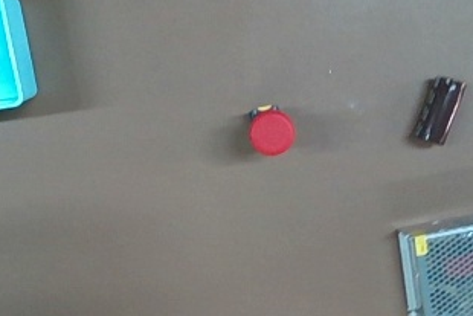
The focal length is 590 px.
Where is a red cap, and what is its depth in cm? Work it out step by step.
Pixel: (272, 127)
Endpoints: (250, 132), (295, 132)
Apparent size = 295 - 250 = 45 px
Physical size ≈ 3.8 cm
Distance = focal length * physical size / apparent size = 590 * 3.8 / 45 = 49.8 cm
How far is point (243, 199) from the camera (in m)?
0.587
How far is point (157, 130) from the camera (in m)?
0.572
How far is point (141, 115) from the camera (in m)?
0.569
